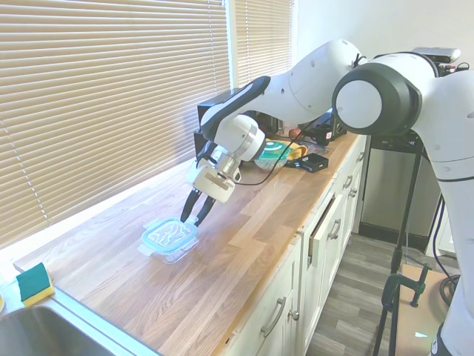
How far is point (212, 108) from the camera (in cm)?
72.8
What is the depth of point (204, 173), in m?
0.786
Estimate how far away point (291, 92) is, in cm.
55.6
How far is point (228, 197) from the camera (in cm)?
92.2
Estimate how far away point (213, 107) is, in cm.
72.9
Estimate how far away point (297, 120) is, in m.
0.597
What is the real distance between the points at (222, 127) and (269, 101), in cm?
15.9
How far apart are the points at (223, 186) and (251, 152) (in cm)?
17.9
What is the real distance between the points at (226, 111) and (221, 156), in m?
0.180
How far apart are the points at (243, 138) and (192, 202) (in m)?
0.229
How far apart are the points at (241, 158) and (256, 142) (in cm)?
6.1
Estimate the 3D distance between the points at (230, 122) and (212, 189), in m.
0.217
